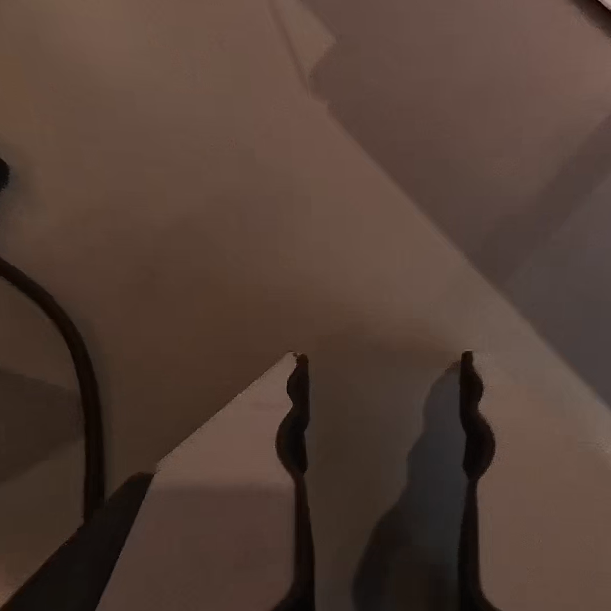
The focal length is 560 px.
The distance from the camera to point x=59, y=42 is 25.0 centimeters.
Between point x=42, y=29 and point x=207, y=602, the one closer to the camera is point x=207, y=602.
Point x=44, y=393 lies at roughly 18.5 centimeters from the camera.
